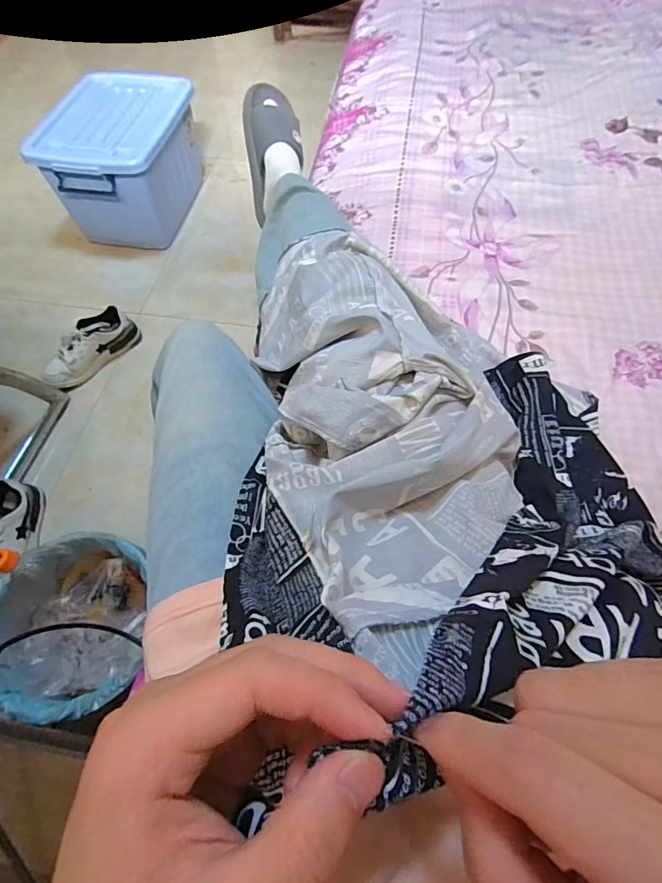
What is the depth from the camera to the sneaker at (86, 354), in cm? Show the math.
Edges: (43, 380), (129, 318)
Physical size parallel to the image plane ~ 27.6 cm
Size in the image = sqrt((129 - 43)**2 + (380 - 318)**2) = 106 px
Focal length ~ 460 px
Depth = focal length * physical size / size in the image = 460 * 27.6 / 106 = 119.8 cm
